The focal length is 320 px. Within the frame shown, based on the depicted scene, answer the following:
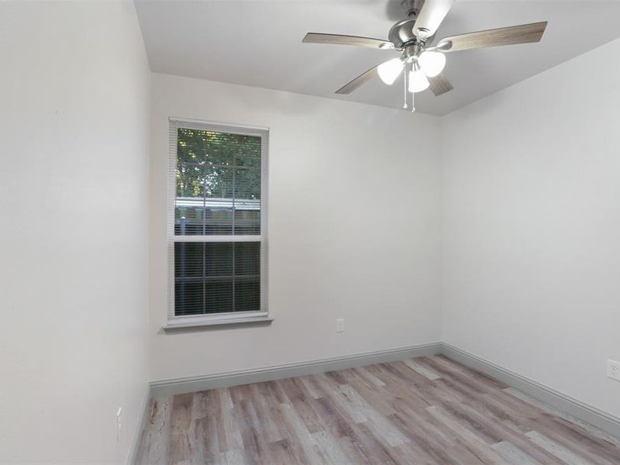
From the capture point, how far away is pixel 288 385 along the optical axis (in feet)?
9.10

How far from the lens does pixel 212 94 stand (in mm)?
2690

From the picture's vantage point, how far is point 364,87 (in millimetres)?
2827

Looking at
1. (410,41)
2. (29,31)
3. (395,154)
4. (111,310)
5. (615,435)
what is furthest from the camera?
(395,154)

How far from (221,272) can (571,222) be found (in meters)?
2.81

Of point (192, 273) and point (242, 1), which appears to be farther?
point (192, 273)

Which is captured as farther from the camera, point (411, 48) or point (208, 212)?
point (208, 212)

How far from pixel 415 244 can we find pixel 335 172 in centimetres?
120

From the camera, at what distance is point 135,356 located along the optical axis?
6.39 ft

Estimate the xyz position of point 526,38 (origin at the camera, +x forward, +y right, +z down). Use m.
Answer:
(1.53, 1.04, -0.93)

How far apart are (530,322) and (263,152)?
2705mm

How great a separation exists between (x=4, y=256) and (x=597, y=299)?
308 cm

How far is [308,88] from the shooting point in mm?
2853

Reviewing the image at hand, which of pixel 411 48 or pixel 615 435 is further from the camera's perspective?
pixel 615 435

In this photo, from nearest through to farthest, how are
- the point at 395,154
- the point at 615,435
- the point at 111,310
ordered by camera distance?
the point at 111,310 < the point at 615,435 < the point at 395,154

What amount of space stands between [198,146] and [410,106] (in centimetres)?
211

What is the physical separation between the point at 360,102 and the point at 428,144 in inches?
36.3

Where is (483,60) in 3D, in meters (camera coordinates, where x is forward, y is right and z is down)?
(2.38, 1.30, -1.29)

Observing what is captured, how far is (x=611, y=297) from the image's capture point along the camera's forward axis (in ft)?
7.09

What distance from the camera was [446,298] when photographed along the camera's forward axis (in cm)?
351

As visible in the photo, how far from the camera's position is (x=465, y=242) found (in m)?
3.29

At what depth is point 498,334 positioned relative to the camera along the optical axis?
2924 millimetres

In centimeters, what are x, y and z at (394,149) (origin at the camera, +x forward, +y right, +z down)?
(337, 89, -87)
